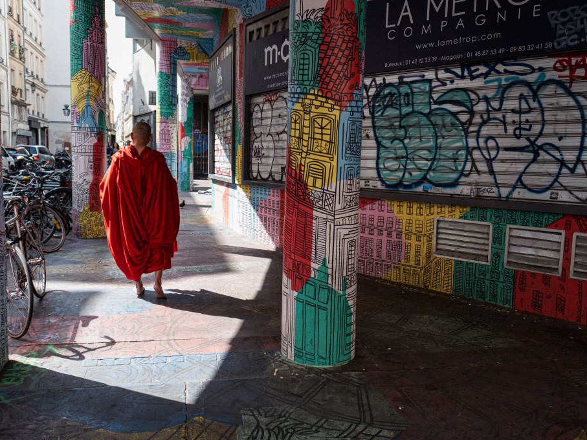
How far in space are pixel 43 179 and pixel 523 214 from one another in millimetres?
8747

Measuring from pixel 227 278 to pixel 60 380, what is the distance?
3405mm

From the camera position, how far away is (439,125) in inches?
246

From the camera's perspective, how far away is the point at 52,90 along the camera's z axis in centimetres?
5263

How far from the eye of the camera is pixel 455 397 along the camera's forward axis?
355 centimetres

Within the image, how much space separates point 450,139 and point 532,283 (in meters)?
1.86

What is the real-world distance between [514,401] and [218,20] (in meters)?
12.5

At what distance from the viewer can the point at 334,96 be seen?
12.8 feet

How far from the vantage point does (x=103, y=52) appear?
1003 centimetres

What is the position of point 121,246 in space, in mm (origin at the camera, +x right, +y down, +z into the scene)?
(-1962, 306, 5832)

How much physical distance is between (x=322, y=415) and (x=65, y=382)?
183cm

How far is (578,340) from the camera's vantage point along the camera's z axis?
188 inches

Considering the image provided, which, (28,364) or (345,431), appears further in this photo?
(28,364)

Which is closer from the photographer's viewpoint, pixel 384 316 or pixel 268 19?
pixel 384 316

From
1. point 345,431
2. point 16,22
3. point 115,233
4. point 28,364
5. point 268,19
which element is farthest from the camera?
point 16,22

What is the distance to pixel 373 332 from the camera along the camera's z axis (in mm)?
4860

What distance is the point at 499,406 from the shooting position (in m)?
3.43

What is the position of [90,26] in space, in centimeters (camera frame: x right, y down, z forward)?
(-386, -367, 974)

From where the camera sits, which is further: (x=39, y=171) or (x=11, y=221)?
(x=39, y=171)

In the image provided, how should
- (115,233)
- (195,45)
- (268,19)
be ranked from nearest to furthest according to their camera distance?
(115,233) < (268,19) < (195,45)

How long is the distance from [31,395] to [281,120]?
633cm

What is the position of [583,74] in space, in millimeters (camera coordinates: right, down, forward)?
(2822, -1415, 5141)

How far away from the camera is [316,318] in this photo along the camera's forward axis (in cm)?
402
